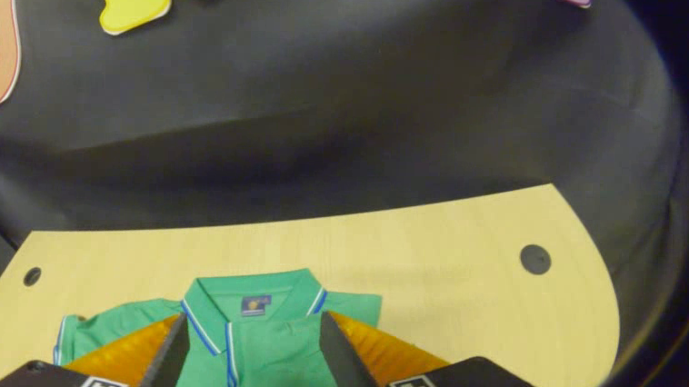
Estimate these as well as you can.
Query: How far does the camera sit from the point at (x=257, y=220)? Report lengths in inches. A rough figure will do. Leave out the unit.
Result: 18
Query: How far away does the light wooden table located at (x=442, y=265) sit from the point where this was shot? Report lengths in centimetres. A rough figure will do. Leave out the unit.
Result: 36
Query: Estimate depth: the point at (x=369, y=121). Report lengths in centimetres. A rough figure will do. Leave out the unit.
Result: 36
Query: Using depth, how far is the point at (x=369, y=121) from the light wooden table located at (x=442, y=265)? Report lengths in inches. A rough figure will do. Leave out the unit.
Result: 9
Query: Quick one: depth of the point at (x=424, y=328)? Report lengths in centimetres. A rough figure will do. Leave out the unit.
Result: 29
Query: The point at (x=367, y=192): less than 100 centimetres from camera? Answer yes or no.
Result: Yes
